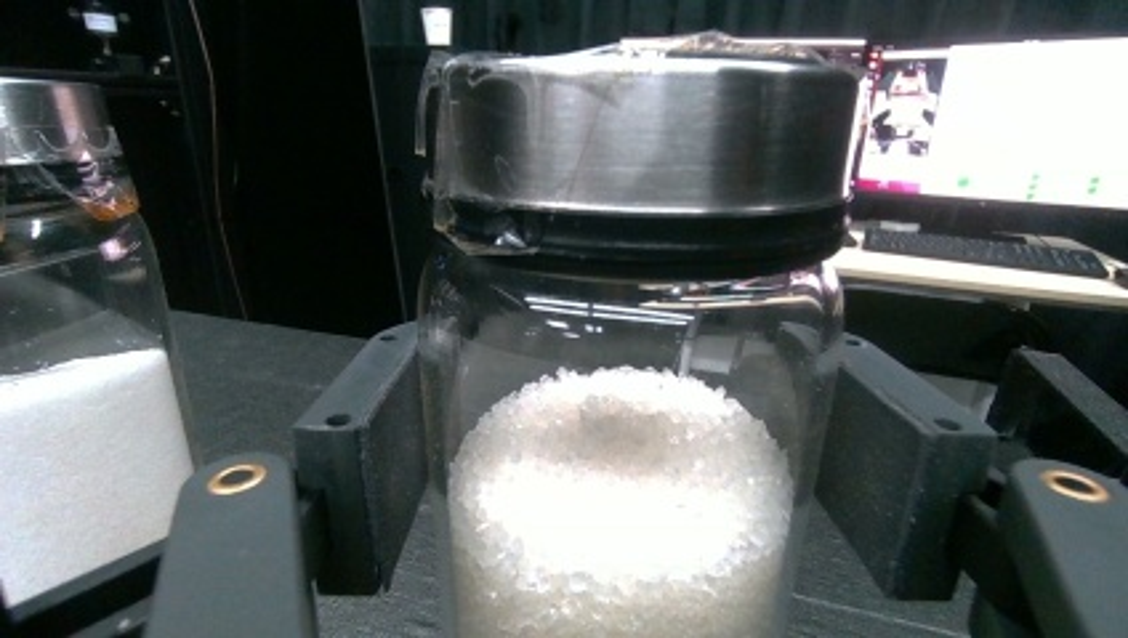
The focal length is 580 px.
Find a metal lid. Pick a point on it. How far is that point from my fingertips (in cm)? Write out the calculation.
Where the fingertips would meet: pixel (608, 363), depth ≈ 11.2 cm
Metal lid: pixel (57, 128), depth ≈ 10.7 cm
Forward = object depth − fingertip depth = 10.7 − 11.2 = -0.5 cm
Right of the fingertips ≈ -10.3 cm
Down from the fingertips ≈ -4.4 cm
Distance = √(forward² + right² + down²) = √((-0.5)² + (-10.3)² + (-4.4)²) = 11.2 cm
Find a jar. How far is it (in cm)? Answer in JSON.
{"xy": [97, 458], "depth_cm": 12.2}
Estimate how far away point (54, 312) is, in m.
0.115
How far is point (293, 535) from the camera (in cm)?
6.1
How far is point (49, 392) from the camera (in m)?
0.114
